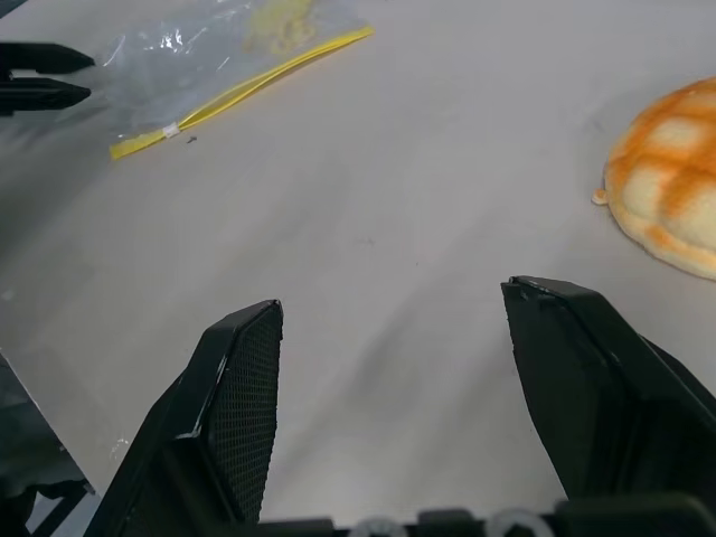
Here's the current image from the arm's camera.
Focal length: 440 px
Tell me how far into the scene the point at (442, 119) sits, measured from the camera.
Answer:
24.8 centimeters.
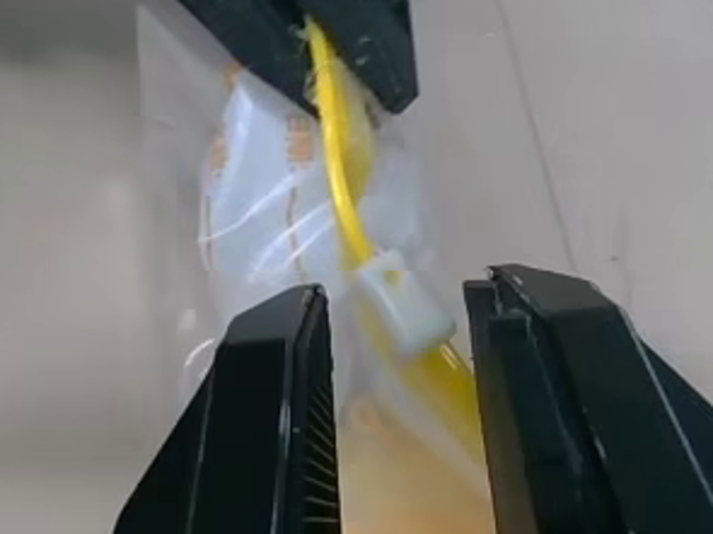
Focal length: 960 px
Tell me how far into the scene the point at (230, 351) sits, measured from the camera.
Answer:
8.0 centimeters.
